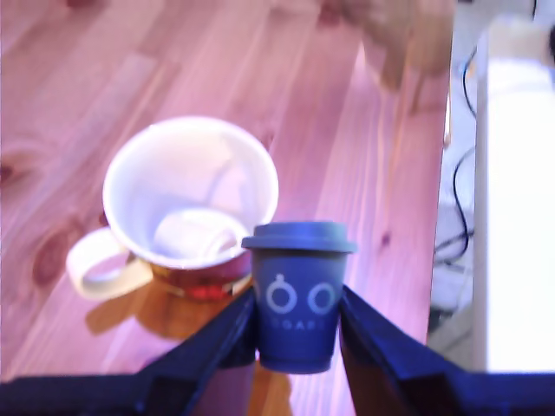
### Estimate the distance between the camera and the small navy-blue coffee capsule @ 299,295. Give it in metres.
~0.11 metres.

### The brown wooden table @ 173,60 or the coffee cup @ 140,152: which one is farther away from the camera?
The brown wooden table.

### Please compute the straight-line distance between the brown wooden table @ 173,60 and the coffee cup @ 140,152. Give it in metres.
~0.18 metres.

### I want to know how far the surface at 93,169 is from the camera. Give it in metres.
~0.28 metres.

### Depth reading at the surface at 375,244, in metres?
~0.27 metres.

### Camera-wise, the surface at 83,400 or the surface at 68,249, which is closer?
The surface at 83,400.

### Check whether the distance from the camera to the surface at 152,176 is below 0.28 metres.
Yes.

